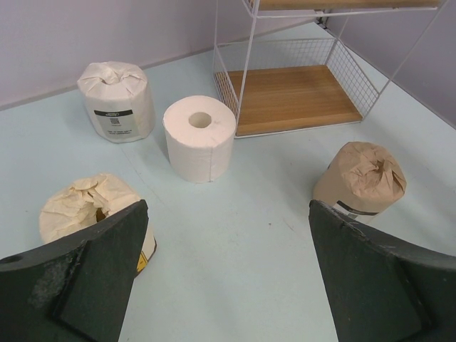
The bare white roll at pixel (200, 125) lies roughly 32.5 cm from the fingertips.
